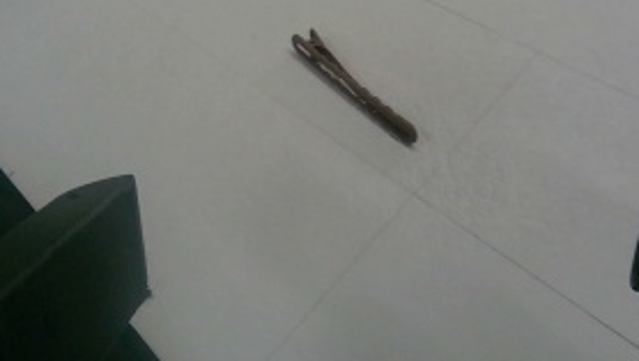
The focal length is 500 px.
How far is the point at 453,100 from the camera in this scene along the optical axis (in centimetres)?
21.7

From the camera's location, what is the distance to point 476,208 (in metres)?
0.191

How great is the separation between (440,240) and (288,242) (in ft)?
0.193

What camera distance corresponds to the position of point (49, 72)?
0.271 meters

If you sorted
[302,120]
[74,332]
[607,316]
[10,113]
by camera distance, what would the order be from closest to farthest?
[74,332], [607,316], [302,120], [10,113]

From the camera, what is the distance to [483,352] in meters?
0.166

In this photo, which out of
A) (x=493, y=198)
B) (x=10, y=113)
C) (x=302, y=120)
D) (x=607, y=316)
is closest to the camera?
(x=607, y=316)

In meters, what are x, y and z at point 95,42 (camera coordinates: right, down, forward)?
(-0.123, -0.076, 0.277)

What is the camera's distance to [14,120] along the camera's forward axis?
0.849ft

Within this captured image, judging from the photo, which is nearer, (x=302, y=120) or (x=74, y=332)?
(x=74, y=332)

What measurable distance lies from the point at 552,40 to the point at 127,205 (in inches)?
8.19

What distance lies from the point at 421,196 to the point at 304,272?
0.055 metres

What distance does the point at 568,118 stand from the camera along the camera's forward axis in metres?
0.203

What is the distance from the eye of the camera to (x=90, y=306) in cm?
7.5

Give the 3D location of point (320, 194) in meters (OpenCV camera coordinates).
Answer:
(0.001, 0.005, 0.206)

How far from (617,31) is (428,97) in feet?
0.306

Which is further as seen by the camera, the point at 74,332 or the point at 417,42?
the point at 417,42

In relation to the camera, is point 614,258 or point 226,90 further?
point 226,90

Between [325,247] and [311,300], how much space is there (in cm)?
2.1

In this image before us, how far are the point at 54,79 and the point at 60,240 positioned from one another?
23.4 cm

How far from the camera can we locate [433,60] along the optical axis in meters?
0.230

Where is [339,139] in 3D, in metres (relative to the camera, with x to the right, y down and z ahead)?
(0.009, -0.018, 0.218)

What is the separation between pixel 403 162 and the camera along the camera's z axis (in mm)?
207
